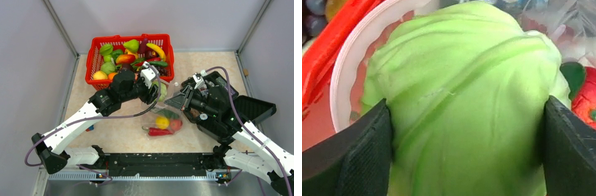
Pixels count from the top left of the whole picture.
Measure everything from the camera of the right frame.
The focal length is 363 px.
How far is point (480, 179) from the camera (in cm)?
12.7
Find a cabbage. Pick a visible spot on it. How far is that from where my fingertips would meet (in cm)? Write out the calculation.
Where the fingertips would meet: at (470, 105), depth: about 14.9 cm
Cabbage: at (453, 49), depth: about 13.1 cm
Forward = object depth - fingertip depth = 13.1 - 14.9 = -1.8 cm
Right of the fingertips: about -0.6 cm
Down from the fingertips: about -2.2 cm
Straight-line distance = sqrt(forward^2 + right^2 + down^2) = sqrt((-1.8)^2 + (-0.6)^2 + (-2.2)^2) = 2.9 cm
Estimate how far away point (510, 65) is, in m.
0.129
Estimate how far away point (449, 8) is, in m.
0.148
